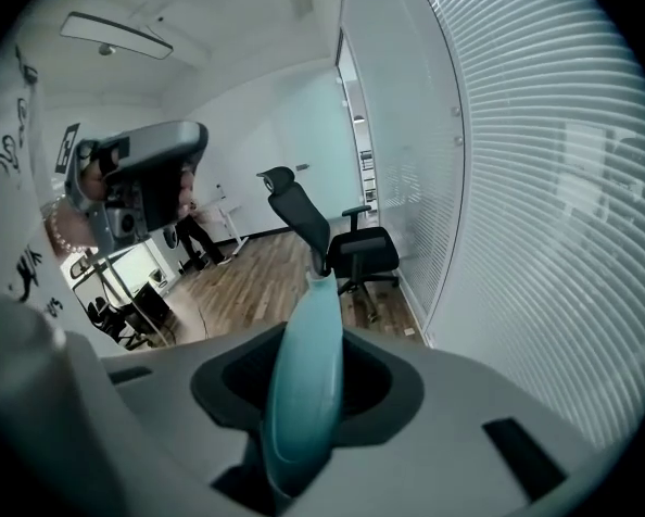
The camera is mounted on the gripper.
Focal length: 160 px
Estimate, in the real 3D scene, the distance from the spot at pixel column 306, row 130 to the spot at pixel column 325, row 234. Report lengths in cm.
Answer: 184.7 centimetres
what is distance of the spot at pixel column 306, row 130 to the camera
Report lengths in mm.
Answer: 1984 millimetres
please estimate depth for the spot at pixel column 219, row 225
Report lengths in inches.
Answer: 112.5 inches
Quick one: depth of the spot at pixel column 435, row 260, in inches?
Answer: 30.4 inches
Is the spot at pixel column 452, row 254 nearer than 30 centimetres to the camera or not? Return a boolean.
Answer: false
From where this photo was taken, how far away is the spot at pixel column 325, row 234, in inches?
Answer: 49.6 inches
